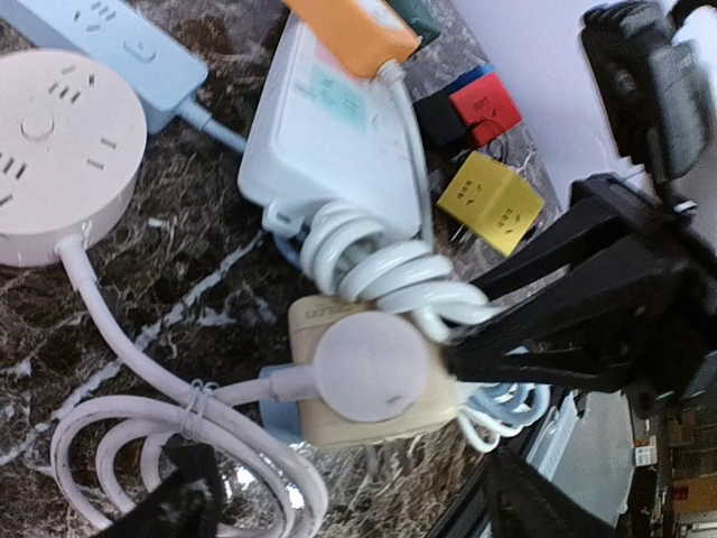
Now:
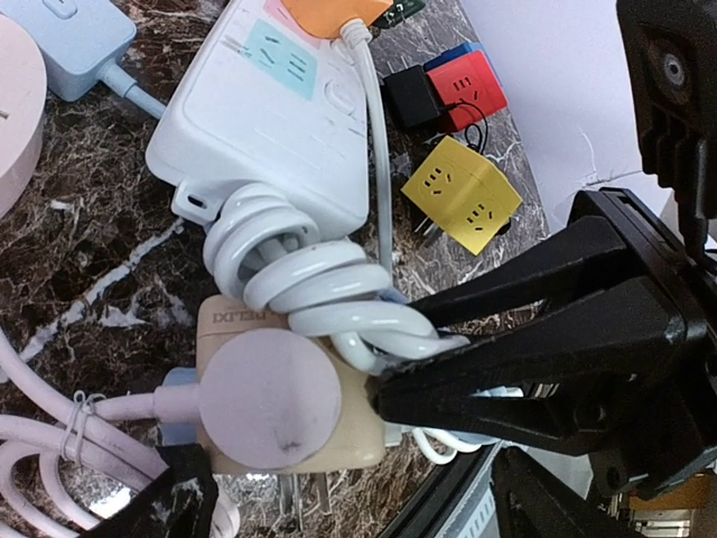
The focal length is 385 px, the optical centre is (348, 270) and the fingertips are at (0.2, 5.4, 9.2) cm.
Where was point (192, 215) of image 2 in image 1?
[281, 229]
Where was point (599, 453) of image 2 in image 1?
[630, 386]
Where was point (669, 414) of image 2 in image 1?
[679, 341]
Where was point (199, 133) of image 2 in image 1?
[290, 161]
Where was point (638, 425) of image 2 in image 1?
[656, 356]
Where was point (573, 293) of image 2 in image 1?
[583, 256]
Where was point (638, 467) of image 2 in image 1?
[663, 387]
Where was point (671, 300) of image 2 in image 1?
[657, 247]
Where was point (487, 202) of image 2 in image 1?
[514, 206]
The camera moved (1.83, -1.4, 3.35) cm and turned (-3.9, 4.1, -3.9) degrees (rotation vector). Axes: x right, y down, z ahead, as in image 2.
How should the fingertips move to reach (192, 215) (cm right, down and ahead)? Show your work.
In image 1: (281, 229)
Lens distortion: too large to triangulate
Depth ≈ 11.5 cm
Right of the camera ≈ -5.0 cm
Down from the camera ≈ -1.7 cm
Offset = (right, down, depth) - fingertips = (-5.0, -1.7, 11.5) - (0.2, 5.4, 9.2) = (-5.2, -7.1, 2.3) cm
Is that point where the fingertips would close? no
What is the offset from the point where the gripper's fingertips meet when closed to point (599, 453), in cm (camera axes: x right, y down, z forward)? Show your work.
In image 1: (630, 386)
Lens distortion: too large to triangulate
Depth ≈ 10.0 cm
Right of the camera ≈ 8.4 cm
Down from the camera ≈ 6.2 cm
Offset = (right, down, depth) - fingertips = (8.4, 6.2, 10.0) - (0.2, 5.4, 9.2) = (8.2, 0.8, 0.8) cm
Is that point where the fingertips would close? no
